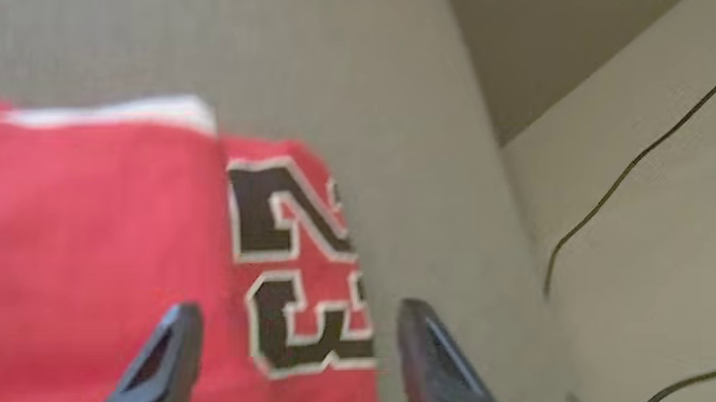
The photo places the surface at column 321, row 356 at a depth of 25.8 cm.
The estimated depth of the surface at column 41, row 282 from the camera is 19.7 cm.
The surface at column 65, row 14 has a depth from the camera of 31.6 cm.
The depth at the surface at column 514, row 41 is 55.2 cm.
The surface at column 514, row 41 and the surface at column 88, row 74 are 40.2 cm apart.
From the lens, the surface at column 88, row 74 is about 29.6 cm away.
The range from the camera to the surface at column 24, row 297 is 19.1 cm.
